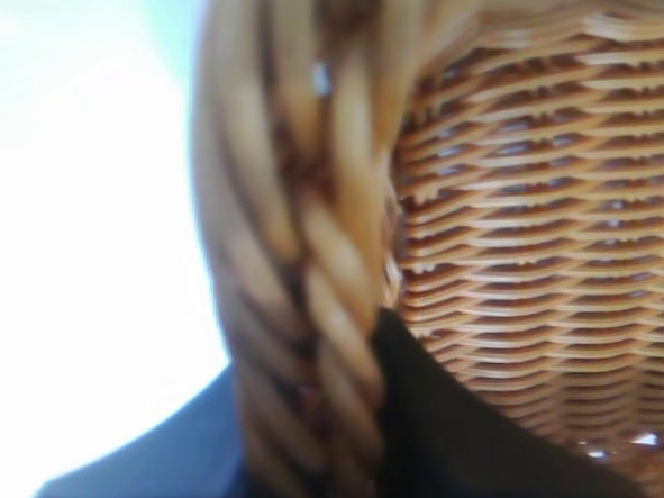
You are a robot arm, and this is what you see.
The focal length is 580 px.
Q: Find the distance between pixel [622, 166] and the camera.
A: 13.2 cm
Q: If you measured straight from pixel [158, 114] to pixel [622, 166] with a ruler, what would you get?
A: 11.0 cm
Q: the depth at pixel [497, 155]?
A: 12.7 cm
Q: camera to pixel [516, 250] distance pls
A: 13.9 cm
